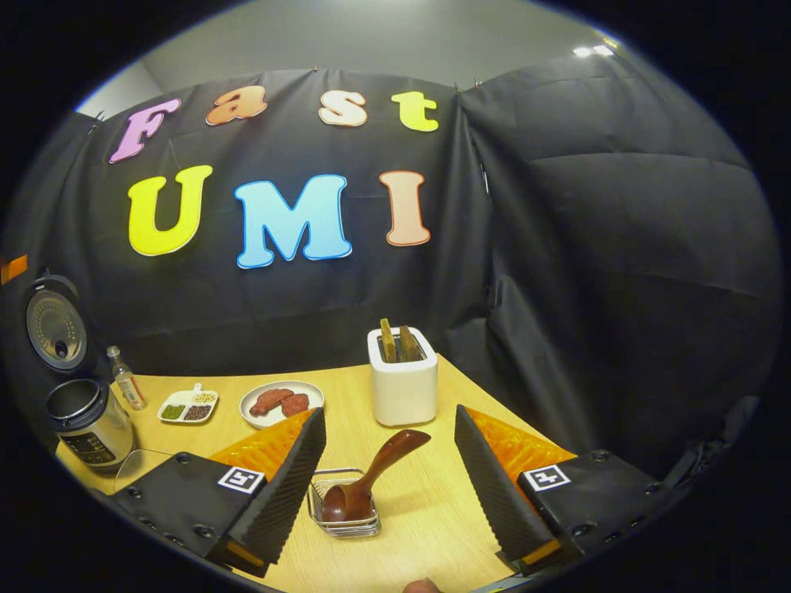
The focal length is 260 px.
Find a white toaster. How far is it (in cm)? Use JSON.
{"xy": [402, 380], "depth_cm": 42.9}
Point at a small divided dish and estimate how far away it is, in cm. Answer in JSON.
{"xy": [187, 407], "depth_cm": 45.1}
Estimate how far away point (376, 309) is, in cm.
88.2
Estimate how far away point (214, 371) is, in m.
0.704
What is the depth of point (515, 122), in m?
0.664
